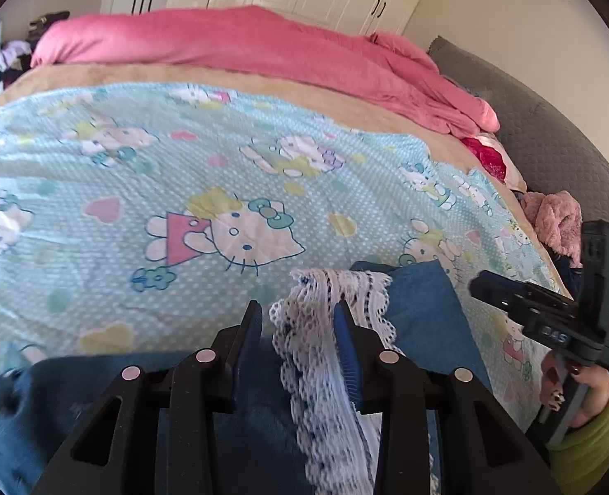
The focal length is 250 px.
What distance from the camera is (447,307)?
193mm

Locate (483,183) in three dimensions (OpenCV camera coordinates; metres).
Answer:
(0.516, -0.183, 0.579)

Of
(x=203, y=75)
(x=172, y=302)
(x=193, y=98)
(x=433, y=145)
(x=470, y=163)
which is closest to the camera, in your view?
(x=172, y=302)

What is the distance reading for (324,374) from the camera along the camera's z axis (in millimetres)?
114

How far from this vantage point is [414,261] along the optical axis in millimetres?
250

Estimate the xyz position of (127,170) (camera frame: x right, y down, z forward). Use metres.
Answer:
(-0.162, -0.071, 0.183)

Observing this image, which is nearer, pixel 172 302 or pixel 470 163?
pixel 172 302

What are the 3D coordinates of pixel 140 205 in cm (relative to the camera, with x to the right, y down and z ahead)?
(-13.1, -3.4, 17.1)

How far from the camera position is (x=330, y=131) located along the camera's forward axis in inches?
14.11

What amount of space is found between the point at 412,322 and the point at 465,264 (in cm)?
17.8

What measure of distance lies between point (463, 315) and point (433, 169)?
0.297 meters

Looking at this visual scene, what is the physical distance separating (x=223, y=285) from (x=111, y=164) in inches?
6.52

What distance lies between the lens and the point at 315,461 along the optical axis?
94 millimetres

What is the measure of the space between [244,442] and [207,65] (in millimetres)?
628

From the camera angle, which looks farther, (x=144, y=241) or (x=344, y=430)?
(x=144, y=241)

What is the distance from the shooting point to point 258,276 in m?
0.177

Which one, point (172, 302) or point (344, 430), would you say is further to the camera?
point (172, 302)

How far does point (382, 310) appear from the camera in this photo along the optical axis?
0.155m

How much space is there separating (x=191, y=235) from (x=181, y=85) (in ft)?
1.026

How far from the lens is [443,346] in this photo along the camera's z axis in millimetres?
169

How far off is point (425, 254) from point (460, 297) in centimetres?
6.4

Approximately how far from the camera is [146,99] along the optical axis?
26.4 centimetres

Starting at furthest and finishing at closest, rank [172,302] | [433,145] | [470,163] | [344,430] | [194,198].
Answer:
[470,163] > [433,145] > [194,198] > [172,302] > [344,430]
